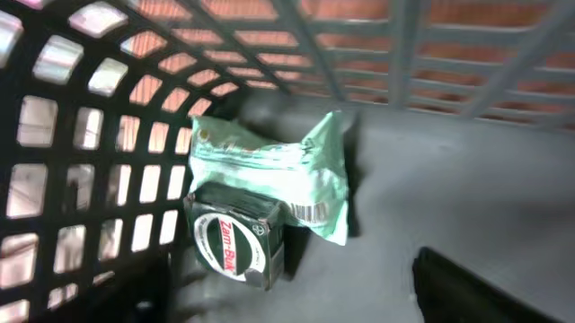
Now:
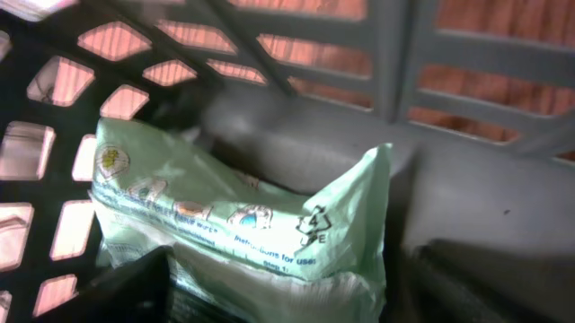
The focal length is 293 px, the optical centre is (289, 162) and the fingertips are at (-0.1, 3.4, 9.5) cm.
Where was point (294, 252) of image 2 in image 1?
[299, 159]
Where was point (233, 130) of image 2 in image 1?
[258, 116]
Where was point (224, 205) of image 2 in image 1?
[265, 146]
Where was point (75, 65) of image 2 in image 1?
[181, 91]
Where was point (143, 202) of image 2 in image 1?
[225, 151]
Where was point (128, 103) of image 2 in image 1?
[201, 108]
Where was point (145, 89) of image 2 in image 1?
[209, 99]
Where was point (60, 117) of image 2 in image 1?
[171, 118]
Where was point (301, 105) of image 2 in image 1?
[295, 99]
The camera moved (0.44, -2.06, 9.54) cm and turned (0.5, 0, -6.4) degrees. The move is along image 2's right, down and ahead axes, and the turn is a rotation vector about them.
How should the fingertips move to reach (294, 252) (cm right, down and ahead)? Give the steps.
In image 1: (299, 159)
Lens distortion: small
Without the rotation = (299, 159) rotated by (-0.5, 0, 6.4) degrees = (299, 163)
Disparity in y = 163 − 252 = -89 px
Pixels from centre = 163 − 162 = 1 px
Depth = (focal length × move down − pixels from centre × move ahead) ÷ disparity = (293 × (-2.06) − 1 × 9.54) ÷ (-89) = (-603.58 − 9.54) ÷ (-89) = -613.12 ÷ (-89) = 6.9 cm
Right of the camera = (x − centre x) × depth ÷ focal length = (294 − 289) × 6.9 ÷ 293 = 0.1 cm
Down from the camera = (y − centre y) × depth ÷ focal length = (252 − 162) × 6.9 ÷ 293 = 2.1 cm
From the fingertips = (right, down, depth) − fingertips = (0.1, 2.1, 6.9) − (-0.1, 3.4, 9.5) = (0.2, -1.3, -2.6) cm
If I closed now, would that point be between the fingertips? no
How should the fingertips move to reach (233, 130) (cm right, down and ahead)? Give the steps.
In image 1: (258, 116)
Lens distortion: small
Without the rotation = (258, 116) rotated by (-0.5, 0, 6.4) degrees = (263, 115)
Disparity in x = 263 − 233 = 30 px
Pixels from centre = 263 − 289 = -26 px
Depth = (focal length × move right − pixels from centre × move ahead) ÷ disparity = (293 × 0.44 − (-26) × 9.54) ÷ 30 = (128.92 − (-248.04)) ÷ 30 = 376.96 ÷ 30 = 12.6 cm
Right of the camera = (x − centre x) × depth ÷ focal length = (233 − 289) × 12.6 ÷ 293 = -2.4 cm
Down from the camera = (y − centre y) × depth ÷ focal length = (130 − 162) × 12.6 ÷ 293 = -1.4 cm
From the fingertips = (right, down, depth) − fingertips = (-2.4, -1.4, 12.6) − (-0.1, 3.4, 9.5) = (-2.3, -4.8, 3.1) cm
If I closed now, would that point be between the fingertips? no
